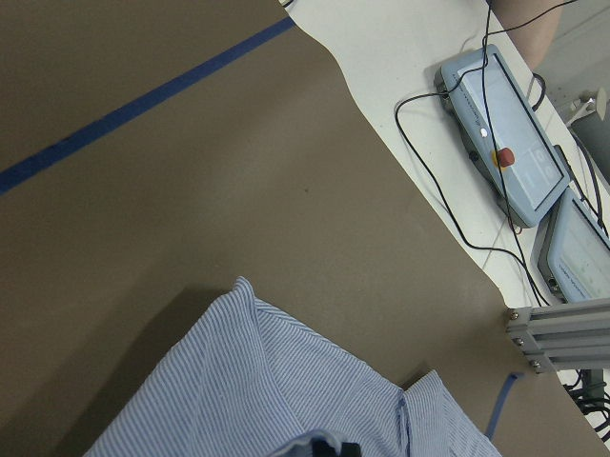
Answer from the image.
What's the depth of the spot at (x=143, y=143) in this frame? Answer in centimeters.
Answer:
28.8cm.
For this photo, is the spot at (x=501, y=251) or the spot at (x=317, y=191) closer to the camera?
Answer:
The spot at (x=317, y=191).
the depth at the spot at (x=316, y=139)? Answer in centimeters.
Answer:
38.1cm.
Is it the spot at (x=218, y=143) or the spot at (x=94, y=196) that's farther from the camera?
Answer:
The spot at (x=218, y=143).
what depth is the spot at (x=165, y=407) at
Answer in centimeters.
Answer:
24.4cm.
